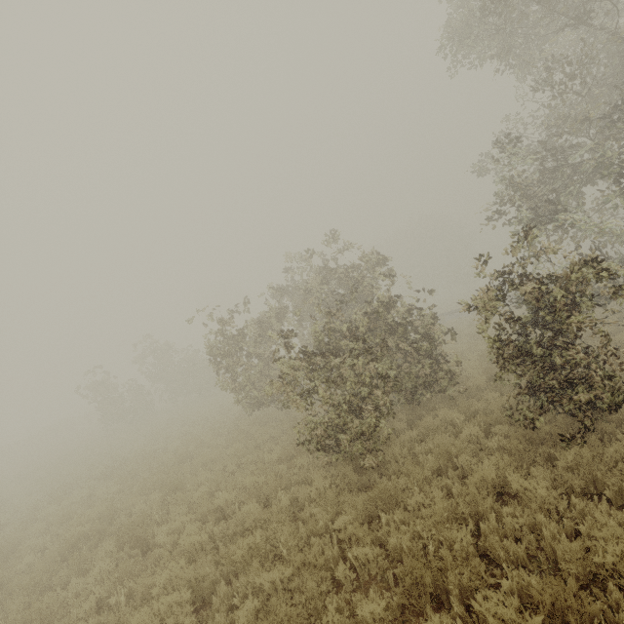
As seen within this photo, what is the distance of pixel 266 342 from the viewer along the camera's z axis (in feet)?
44.6

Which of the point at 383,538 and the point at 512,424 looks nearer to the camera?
the point at 383,538

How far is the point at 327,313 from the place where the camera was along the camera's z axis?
921 centimetres

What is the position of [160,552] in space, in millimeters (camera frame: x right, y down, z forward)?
(-3470, 5501, 7141)

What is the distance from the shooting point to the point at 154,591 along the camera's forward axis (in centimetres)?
542

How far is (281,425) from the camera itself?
1298cm

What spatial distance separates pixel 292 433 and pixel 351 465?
410cm

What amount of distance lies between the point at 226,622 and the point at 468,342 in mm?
15670

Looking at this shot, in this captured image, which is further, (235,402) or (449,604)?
(235,402)

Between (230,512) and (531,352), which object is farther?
(230,512)

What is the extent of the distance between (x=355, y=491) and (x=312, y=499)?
1064 millimetres

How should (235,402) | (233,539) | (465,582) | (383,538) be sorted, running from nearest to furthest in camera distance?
(465,582) → (383,538) → (233,539) → (235,402)

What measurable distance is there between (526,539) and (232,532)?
19.1ft

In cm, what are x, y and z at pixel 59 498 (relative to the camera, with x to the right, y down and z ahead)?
(-978, 725, 1211)

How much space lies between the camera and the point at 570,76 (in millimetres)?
9633

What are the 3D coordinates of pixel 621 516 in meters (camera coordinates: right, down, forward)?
(4.33, 2.85, 4.36)

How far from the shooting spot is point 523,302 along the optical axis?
6320 mm

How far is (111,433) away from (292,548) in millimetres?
24250

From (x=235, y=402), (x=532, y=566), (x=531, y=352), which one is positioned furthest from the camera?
(x=235, y=402)

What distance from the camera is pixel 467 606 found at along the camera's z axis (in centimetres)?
414

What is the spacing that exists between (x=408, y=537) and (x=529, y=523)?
1.89 m

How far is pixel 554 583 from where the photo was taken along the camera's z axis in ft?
11.1

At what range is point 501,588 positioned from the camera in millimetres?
3971
